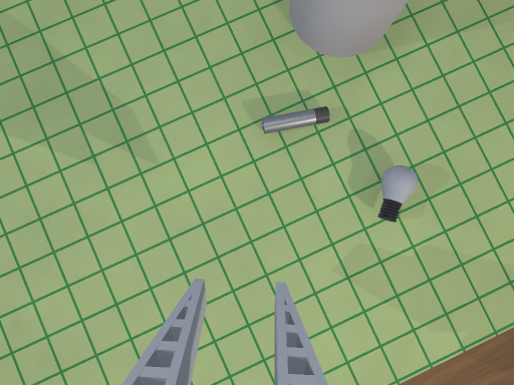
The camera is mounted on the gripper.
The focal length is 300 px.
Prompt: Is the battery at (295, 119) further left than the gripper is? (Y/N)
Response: N

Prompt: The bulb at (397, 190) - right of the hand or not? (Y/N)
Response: Y

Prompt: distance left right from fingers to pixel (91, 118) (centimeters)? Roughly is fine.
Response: left 11 centimeters

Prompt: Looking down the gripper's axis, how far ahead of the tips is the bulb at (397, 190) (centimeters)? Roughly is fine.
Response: 6 centimeters

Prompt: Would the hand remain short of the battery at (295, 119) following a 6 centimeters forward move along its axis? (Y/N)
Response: Y

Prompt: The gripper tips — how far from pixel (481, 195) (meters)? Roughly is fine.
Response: 0.18 meters

